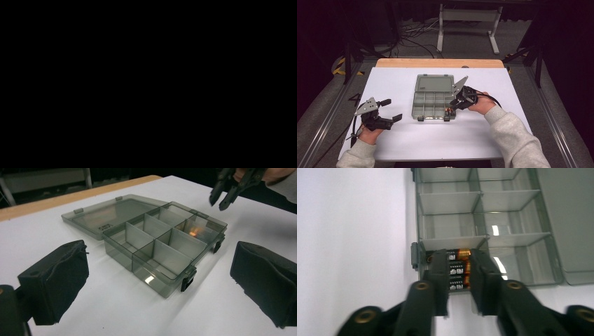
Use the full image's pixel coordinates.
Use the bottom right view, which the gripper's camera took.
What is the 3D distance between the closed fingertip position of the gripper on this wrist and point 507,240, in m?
0.075

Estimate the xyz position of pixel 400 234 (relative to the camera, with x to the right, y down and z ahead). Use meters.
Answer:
(-0.054, -0.021, 0.185)

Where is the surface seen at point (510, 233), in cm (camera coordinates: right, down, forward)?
(8.1, -2.3, 19.0)

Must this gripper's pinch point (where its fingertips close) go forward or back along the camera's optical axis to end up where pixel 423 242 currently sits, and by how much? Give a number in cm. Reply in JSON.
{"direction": "forward", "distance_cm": 3.2}

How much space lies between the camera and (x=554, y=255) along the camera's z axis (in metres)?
0.143

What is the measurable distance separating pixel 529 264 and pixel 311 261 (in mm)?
253

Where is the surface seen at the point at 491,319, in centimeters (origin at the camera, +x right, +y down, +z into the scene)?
(5.0, 7.4, 16.5)

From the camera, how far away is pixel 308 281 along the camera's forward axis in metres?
0.168

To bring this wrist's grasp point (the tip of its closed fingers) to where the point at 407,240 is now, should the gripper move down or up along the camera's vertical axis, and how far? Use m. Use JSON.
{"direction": "up", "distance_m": 0.020}

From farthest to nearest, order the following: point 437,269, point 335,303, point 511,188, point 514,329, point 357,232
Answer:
point 511,188, point 357,232, point 335,303, point 437,269, point 514,329

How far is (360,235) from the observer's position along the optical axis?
0.601ft

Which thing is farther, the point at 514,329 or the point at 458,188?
the point at 458,188

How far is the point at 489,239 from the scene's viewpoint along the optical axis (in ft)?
0.482

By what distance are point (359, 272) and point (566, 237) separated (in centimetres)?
25.6

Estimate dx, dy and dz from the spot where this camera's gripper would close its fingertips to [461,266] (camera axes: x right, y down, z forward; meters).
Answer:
(0.009, 0.010, 0.052)

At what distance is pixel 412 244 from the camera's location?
14.8cm

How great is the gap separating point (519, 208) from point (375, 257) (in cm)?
18.7

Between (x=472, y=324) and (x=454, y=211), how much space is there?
132mm

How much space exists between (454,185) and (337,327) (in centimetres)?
21.5

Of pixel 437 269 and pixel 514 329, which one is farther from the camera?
pixel 437 269

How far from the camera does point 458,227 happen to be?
0.189 meters

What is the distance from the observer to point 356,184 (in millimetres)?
200

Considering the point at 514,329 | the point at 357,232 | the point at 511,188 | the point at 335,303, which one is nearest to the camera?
the point at 514,329

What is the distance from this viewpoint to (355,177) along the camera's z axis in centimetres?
20.3

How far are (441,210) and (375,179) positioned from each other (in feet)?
0.337

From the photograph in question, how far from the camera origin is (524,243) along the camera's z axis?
172 millimetres

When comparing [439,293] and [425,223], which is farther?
[425,223]
